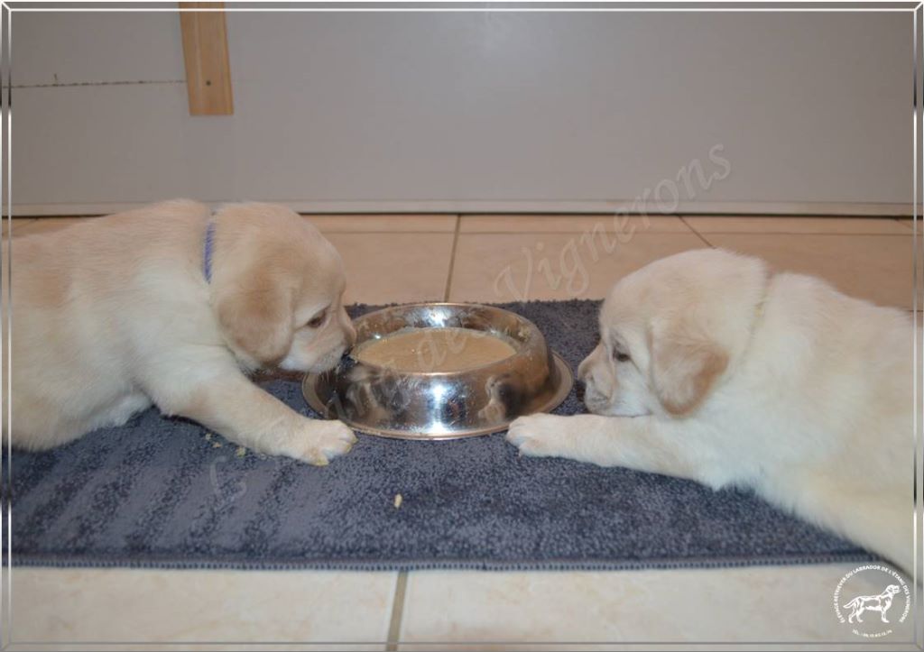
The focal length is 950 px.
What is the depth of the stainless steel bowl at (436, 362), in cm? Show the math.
Opposite edges: (301, 383), (573, 383)
Physical size ≈ 23.0 cm
Apparent size = 573 - 301 = 272 px
Depth = focal length * physical size / apparent size = 950 * 23.0 / 272 = 80.3 cm
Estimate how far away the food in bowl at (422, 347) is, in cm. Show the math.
Opposite edges: (352, 350), (515, 350)
Physical size ≈ 15.3 cm
Apparent size = 515 - 352 = 163 px
Depth = focal length * physical size / apparent size = 950 * 15.3 / 163 = 89.2 cm
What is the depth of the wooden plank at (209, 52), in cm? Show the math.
Opposite edges: (201, 2), (211, 116)
Physical size ≈ 15.9 cm
Apparent size = sqrt((211 - 201)^2 + (116 - 2)^2) = 114 px
Depth = focal length * physical size / apparent size = 950 * 15.9 / 114 = 132.5 cm
